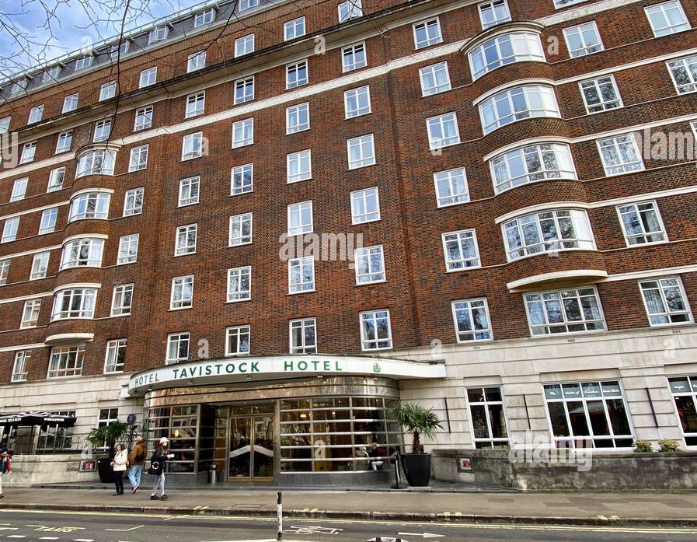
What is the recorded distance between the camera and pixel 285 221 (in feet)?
82.8

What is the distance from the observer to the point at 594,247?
19.7m

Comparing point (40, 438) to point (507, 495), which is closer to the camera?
point (507, 495)

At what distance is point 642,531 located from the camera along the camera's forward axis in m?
9.77

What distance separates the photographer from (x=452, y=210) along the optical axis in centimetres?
2258

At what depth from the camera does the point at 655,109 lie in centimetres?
2138

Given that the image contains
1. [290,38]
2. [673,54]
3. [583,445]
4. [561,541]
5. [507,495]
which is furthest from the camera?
[290,38]

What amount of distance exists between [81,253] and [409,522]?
26.0 metres

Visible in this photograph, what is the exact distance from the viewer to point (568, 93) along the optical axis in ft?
74.6

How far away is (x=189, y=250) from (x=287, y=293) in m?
7.59

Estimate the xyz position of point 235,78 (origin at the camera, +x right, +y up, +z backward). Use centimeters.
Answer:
(-759, 1275, -3004)

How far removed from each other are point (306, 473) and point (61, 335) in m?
17.6

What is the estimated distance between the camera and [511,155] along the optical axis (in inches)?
851

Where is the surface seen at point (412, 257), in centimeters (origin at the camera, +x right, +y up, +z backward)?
(310, 66, -2251)

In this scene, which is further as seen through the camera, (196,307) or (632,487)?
(196,307)

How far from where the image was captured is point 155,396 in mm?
20385

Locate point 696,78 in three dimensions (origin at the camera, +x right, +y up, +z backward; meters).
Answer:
(15.37, 8.53, -21.44)

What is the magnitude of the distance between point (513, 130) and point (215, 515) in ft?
65.1

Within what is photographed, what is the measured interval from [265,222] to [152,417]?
1169 cm

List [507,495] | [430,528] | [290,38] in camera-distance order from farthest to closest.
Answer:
[290,38]
[507,495]
[430,528]

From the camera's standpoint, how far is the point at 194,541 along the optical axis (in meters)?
9.02

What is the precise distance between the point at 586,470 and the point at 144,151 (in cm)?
3039

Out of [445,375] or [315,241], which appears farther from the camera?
[315,241]
